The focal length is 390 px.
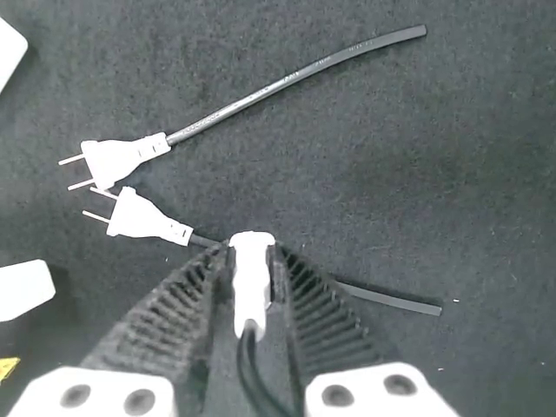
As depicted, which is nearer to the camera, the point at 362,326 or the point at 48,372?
the point at 362,326

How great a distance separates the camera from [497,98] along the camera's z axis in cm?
17.9

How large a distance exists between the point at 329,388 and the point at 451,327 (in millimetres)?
150

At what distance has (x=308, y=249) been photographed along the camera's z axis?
196mm

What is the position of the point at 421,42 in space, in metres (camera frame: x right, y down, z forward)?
(0.066, -0.072, 0.177)

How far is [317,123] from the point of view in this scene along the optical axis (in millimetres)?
185

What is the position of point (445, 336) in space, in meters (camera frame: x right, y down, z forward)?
(0.087, 0.068, 0.200)

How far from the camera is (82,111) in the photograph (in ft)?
0.63

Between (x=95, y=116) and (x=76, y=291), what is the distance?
9.1 centimetres

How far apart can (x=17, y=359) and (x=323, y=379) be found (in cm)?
21.1

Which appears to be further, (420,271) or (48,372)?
(48,372)

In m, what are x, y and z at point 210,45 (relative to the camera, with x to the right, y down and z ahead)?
(-0.029, -0.073, 0.183)

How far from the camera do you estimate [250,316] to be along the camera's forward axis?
4.43 inches

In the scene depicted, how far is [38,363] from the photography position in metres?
0.22

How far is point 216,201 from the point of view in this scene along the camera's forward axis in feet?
0.64

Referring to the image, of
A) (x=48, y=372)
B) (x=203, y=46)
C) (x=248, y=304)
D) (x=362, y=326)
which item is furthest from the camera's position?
(x=48, y=372)

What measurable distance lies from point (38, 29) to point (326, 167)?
0.15 m

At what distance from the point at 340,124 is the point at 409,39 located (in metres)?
0.05

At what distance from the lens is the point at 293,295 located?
10.3 cm

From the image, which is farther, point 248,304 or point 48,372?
point 48,372

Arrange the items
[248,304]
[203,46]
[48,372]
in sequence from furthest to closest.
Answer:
[48,372]
[203,46]
[248,304]

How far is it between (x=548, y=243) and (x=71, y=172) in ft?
0.77

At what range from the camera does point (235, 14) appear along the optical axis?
0.590ft
